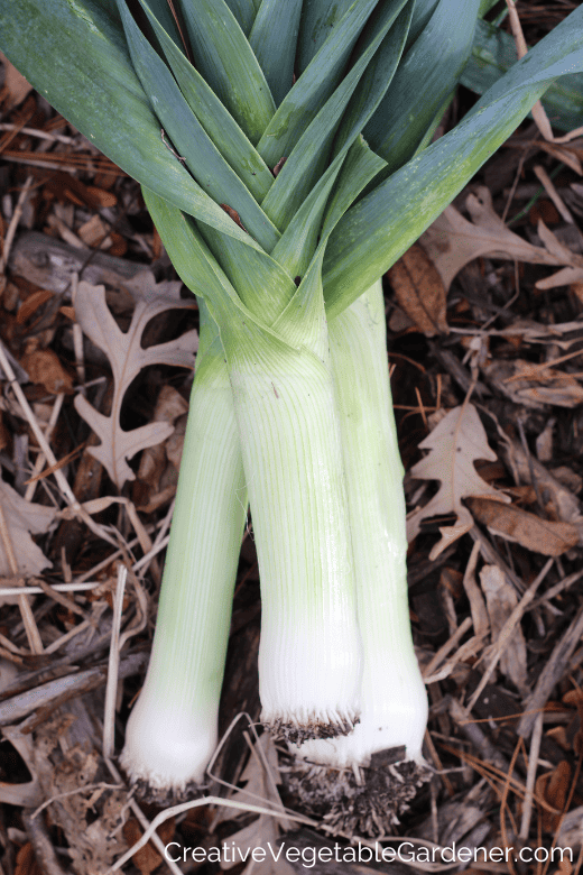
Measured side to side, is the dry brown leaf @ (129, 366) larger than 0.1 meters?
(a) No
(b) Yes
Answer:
(a) No
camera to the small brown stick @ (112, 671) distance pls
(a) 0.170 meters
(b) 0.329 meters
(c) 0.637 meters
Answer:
(b) 0.329 meters
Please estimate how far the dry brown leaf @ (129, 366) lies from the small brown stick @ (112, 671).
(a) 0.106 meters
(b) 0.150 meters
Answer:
(b) 0.150 meters
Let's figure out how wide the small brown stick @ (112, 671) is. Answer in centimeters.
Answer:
0.4 centimeters
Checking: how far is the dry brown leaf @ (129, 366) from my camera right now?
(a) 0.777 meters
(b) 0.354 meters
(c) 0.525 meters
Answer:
(b) 0.354 meters
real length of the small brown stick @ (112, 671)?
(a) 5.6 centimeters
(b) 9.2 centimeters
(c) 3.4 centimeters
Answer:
(b) 9.2 centimeters
